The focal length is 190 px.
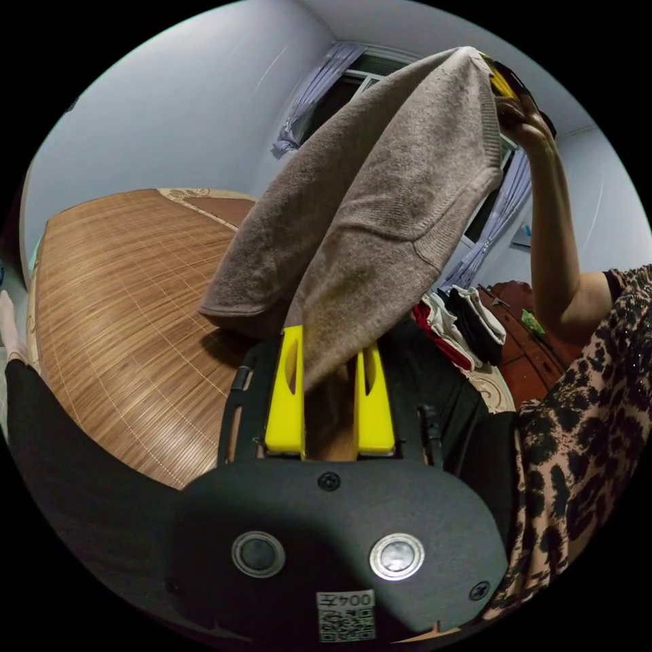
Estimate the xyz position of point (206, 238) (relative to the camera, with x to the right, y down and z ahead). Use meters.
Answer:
(-0.552, -0.417, 0.694)

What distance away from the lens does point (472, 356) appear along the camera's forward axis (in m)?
0.94

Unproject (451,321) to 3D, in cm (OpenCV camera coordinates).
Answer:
(66.2, -5.7, 92.3)

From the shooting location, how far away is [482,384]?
2.747 feet

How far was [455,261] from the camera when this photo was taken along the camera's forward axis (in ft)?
7.76

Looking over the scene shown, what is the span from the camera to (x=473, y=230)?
7.125 ft

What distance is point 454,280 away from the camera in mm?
2358

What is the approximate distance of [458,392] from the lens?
343 mm

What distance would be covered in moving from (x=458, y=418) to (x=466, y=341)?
849mm

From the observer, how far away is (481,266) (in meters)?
2.18

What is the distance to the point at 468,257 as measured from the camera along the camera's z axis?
7.160 ft

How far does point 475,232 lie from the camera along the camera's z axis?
7.061ft

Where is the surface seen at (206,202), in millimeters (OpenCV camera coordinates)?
(-943, -993, 1082)
